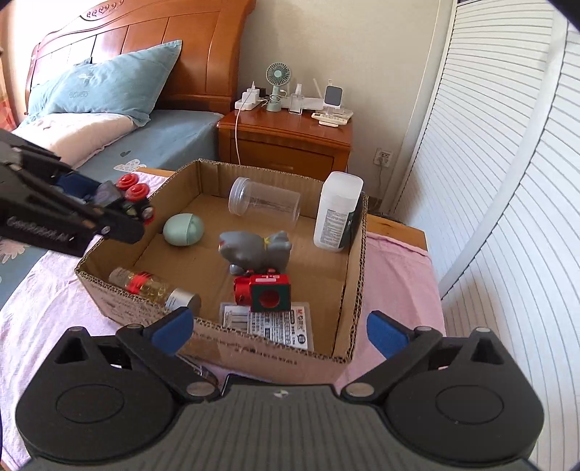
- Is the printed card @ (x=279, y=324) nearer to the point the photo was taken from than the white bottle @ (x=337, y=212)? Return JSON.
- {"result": true}
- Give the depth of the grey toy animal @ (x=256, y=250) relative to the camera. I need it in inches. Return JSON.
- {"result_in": 10.5}
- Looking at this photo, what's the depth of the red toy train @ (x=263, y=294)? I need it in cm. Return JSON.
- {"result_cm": 23.1}
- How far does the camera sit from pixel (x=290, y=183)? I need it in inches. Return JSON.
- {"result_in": 14.2}
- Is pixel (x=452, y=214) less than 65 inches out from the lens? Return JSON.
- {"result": true}
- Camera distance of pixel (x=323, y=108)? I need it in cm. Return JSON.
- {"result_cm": 98.7}
